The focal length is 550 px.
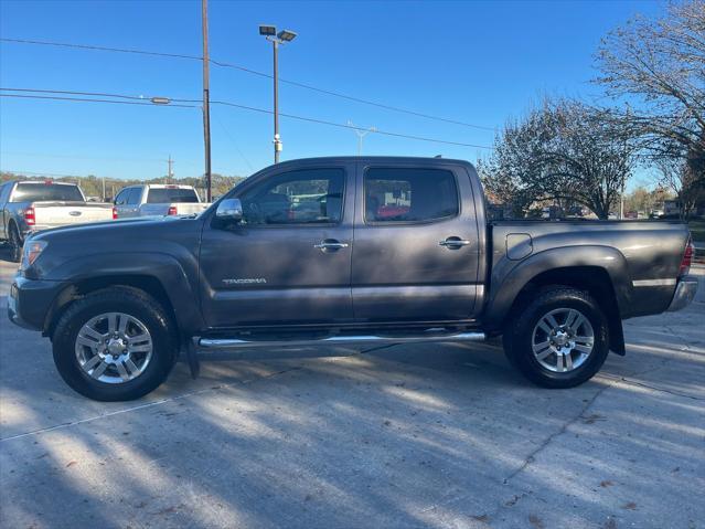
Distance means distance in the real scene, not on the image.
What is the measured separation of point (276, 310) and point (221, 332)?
510 millimetres

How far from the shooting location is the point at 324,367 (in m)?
5.25

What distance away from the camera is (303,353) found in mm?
4691

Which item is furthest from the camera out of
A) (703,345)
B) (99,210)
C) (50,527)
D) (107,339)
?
(99,210)

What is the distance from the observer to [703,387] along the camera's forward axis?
15.2 ft

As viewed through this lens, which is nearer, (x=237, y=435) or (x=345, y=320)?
(x=237, y=435)

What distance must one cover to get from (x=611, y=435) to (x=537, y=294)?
133 cm

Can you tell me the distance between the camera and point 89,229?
4.32m

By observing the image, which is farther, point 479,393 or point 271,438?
point 479,393

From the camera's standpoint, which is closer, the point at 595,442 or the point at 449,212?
the point at 595,442

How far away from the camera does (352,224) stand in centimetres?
446

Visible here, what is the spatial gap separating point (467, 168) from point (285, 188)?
1599 mm

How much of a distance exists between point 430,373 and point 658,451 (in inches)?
78.8

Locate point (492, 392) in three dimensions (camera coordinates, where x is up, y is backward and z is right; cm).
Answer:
(-107, -456, 117)

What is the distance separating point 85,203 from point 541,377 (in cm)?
1229

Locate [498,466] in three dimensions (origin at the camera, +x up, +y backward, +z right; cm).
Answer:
(-122, -329, 88)

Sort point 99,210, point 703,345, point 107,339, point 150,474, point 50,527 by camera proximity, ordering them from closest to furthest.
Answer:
point 50,527 < point 150,474 < point 107,339 < point 703,345 < point 99,210

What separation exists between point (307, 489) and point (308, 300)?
1.67 m

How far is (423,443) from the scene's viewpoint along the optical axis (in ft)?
11.8

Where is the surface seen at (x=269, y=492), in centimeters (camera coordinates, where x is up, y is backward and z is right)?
(-126, -302, -46)

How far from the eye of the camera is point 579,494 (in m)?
2.98

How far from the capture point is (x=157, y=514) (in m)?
2.81

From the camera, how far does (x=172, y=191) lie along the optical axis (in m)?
16.3
